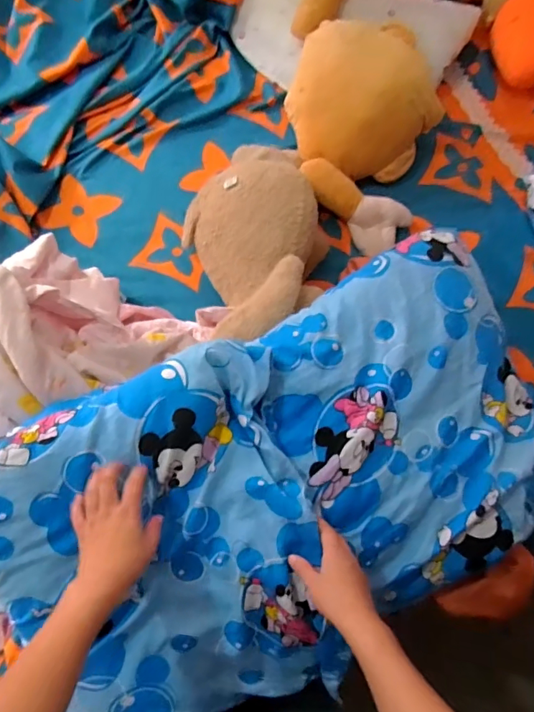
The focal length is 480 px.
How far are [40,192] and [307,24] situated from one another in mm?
644

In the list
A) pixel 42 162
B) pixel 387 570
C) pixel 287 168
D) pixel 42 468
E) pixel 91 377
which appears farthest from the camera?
pixel 42 162

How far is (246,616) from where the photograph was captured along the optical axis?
1.861 feet

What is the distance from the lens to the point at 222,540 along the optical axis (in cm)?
58.0

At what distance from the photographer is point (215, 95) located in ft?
3.722

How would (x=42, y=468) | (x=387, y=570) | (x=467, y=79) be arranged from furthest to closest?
(x=467, y=79) > (x=387, y=570) > (x=42, y=468)

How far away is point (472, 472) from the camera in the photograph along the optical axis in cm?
67.6

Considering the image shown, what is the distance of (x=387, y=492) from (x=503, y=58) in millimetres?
986

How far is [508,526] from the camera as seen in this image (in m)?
0.660

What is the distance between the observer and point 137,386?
58.0 centimetres

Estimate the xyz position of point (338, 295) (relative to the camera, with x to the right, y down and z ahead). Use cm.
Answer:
(10.6, -8.7, 72.8)

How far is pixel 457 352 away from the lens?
719mm

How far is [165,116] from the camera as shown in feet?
3.662

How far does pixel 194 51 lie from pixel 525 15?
0.704 m

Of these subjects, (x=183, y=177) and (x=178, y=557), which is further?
(x=183, y=177)

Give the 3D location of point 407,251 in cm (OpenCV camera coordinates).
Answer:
(21.7, -15.9, 77.2)

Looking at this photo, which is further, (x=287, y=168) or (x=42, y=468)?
(x=287, y=168)

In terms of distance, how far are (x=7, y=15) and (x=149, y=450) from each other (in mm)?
1235

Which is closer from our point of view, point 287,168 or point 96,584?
point 96,584

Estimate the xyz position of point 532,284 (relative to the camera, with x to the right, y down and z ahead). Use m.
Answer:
(0.514, -0.134, 0.969)

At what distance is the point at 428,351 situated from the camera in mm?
711

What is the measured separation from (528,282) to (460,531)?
1.824 feet

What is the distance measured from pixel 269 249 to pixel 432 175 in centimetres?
45.5
